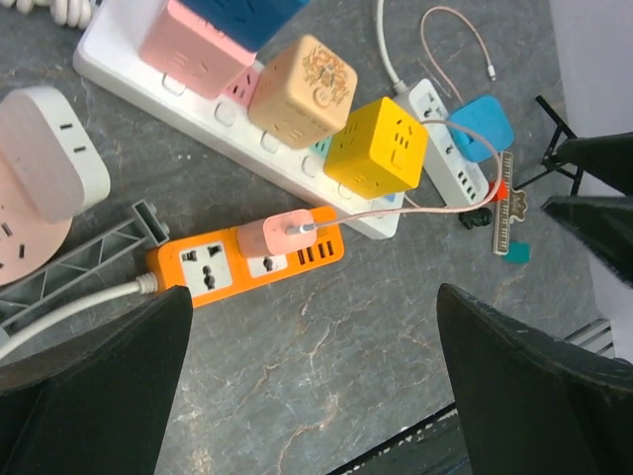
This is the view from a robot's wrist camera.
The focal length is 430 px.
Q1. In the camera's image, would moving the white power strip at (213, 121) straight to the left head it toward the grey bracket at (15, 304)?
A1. yes

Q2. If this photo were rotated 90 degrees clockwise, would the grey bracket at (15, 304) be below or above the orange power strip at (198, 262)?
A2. above

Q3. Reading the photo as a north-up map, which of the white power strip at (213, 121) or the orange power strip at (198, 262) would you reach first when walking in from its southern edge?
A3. the orange power strip

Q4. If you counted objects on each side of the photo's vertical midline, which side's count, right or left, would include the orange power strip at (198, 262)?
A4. left

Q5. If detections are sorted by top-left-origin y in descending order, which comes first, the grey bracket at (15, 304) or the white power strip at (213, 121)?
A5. the grey bracket

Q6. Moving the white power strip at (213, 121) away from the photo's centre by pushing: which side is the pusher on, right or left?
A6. right

